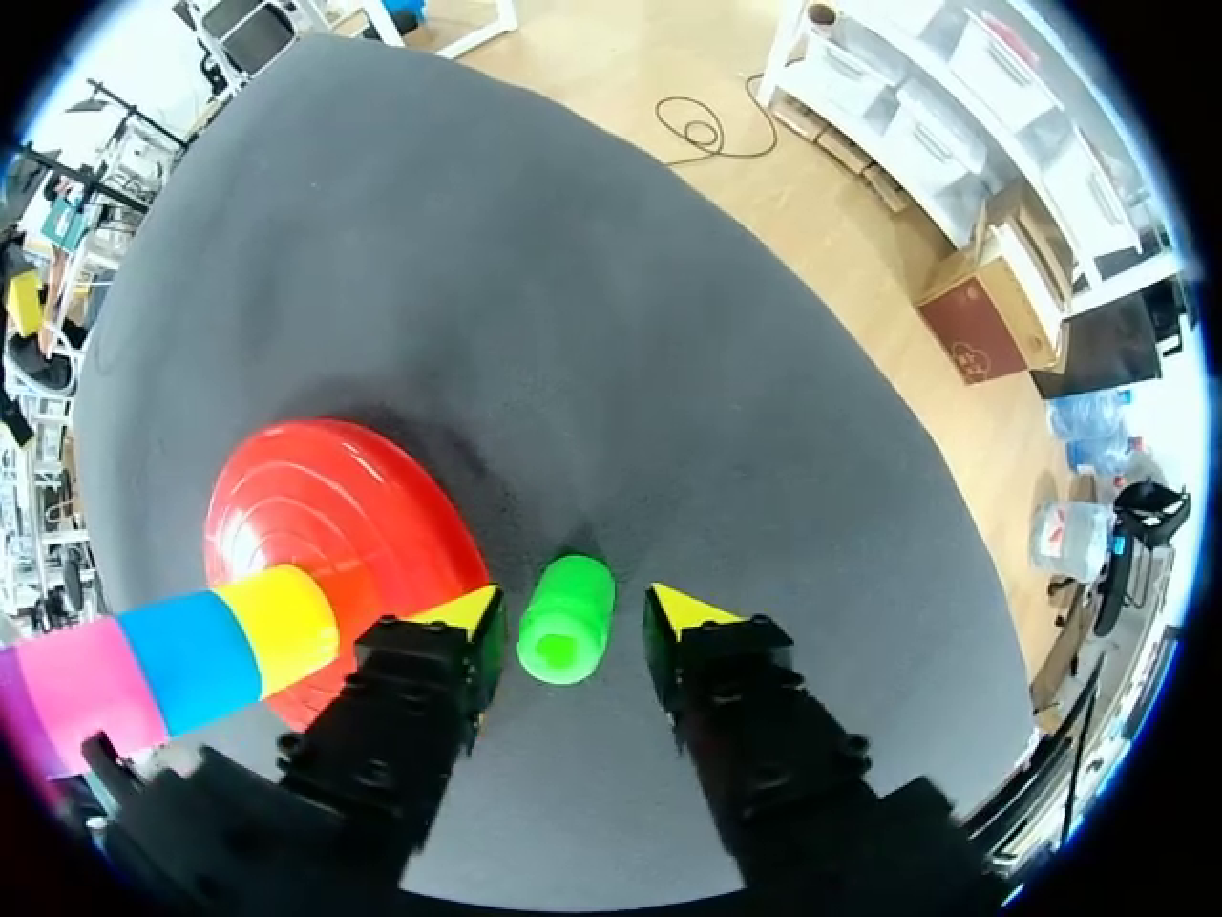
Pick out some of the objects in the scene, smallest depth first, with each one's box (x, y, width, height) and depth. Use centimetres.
green plastic cylinder: [517, 554, 98, 132]; 9.2 cm
brown cardboard box: [863, 164, 48, 50]; 79.2 cm
brown cardboard box: [815, 126, 58, 50]; 80.6 cm
black cable: [655, 73, 124, 95]; 86.5 cm

